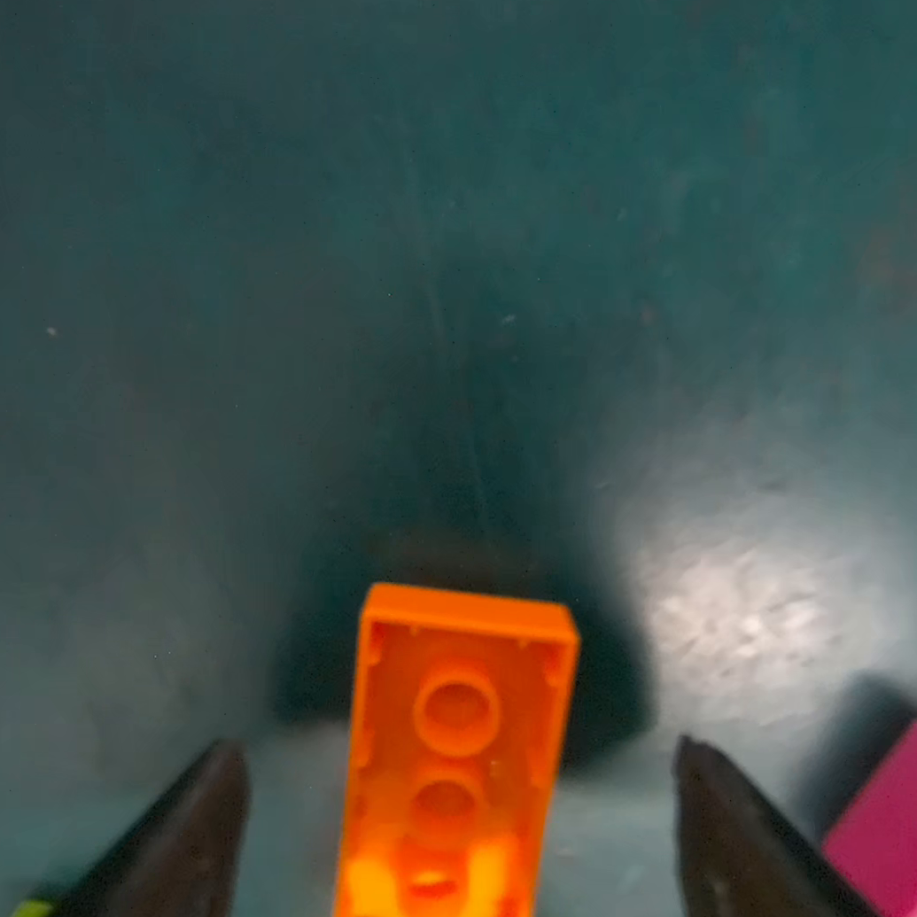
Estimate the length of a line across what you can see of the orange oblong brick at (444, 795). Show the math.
True span ≈ 3.0 cm
Endpoints: (346, 786), (548, 805)
Span in the image = √((548 − 346)² + (805 − 786)²) = 203 px
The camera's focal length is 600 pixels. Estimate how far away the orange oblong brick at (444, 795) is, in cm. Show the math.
Distance = focal length × true span / span in the image = 600 × 3.0 / 203 = 8.9 cm
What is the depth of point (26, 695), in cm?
10.1
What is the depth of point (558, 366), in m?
0.090
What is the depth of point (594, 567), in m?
0.096
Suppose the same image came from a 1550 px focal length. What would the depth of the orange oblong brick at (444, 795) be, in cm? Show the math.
Distance = focal length × true span / span in the image = 1550 × 3.0 / 203 = 22.9 cm
